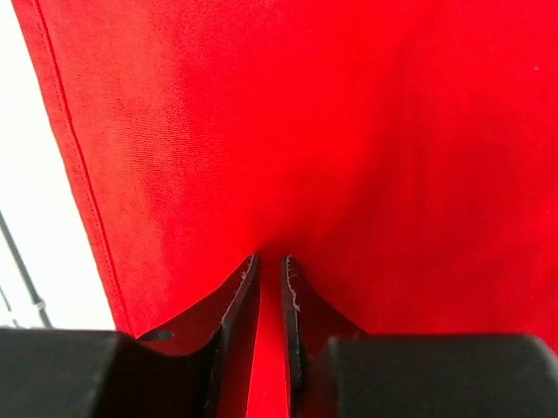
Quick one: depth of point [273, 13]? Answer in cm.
12 cm

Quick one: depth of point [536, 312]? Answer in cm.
12 cm

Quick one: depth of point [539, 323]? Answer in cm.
12 cm

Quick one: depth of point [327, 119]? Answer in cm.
12 cm

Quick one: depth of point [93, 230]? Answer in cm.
18 cm

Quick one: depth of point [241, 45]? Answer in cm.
12 cm

